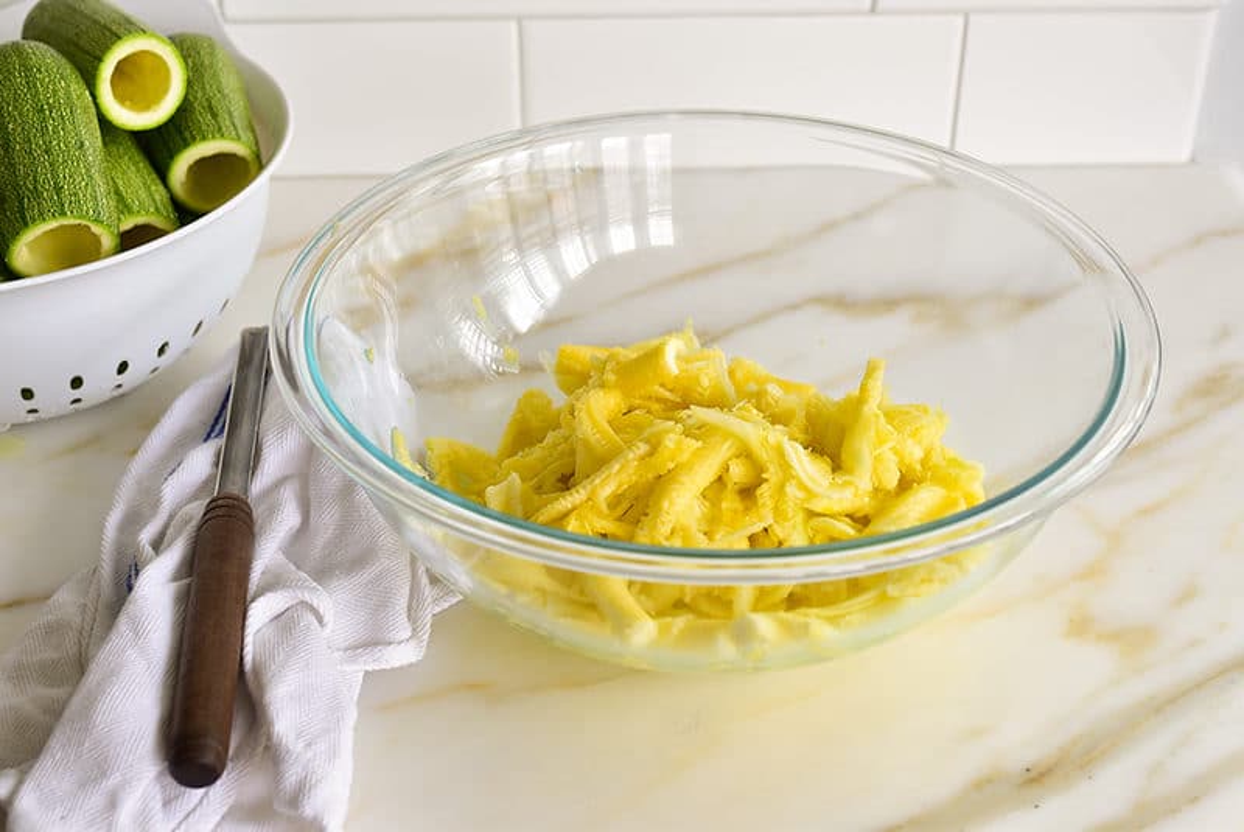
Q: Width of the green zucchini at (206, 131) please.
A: 0.039 meters.
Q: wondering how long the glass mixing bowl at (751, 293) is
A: 0.292 meters.
